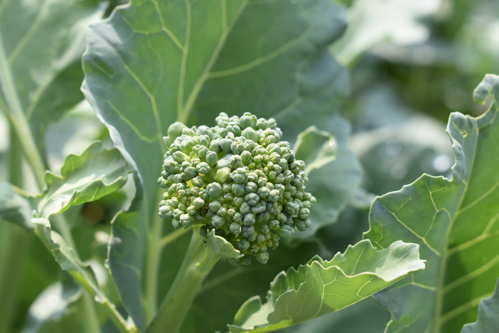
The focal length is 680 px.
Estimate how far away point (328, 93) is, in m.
0.282
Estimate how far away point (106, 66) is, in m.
0.247
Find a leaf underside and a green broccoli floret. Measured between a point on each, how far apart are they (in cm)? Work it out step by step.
Leaf underside: pixel (84, 179), depth ≈ 23.6 cm
Green broccoli floret: pixel (236, 182), depth ≈ 21.1 cm
Gap across the image ≈ 5.3 cm
Depth gap = 23.6 - 21.1 = 2.5 cm
Distance = √(gap across the image² + depth gap²) = √(5.3² + 2.5²) = 5.9 cm
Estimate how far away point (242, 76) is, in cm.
27.8
